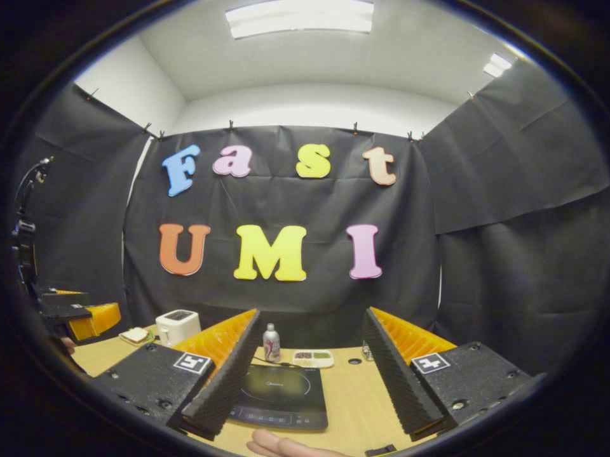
the spot at pixel x=284, y=284 range from camera	99.4 cm
the spot at pixel x=422, y=324 camera range	88.5 cm
the spot at pixel x=171, y=310 camera distance	89.8 cm
larger camera distance the spot at pixel x=317, y=125 or the spot at pixel x=234, y=233	the spot at pixel x=317, y=125
